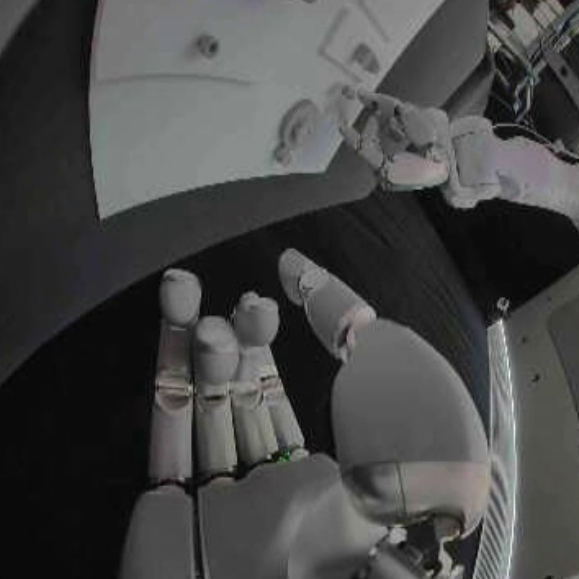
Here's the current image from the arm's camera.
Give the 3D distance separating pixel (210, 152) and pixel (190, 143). Close to 2.8 cm.
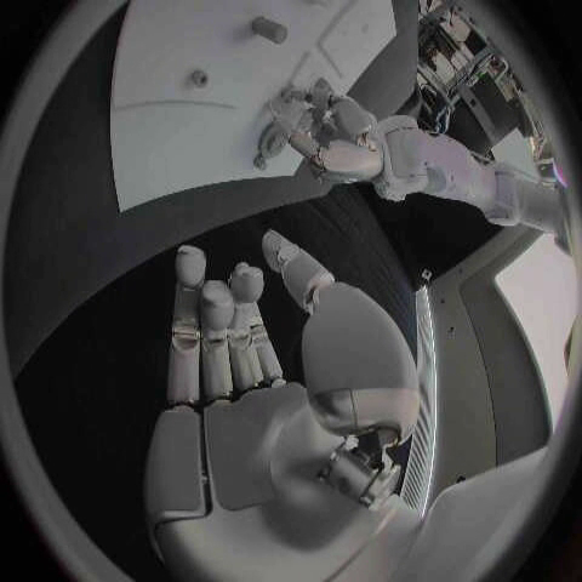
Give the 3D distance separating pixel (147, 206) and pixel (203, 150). Close to 9.6 cm.
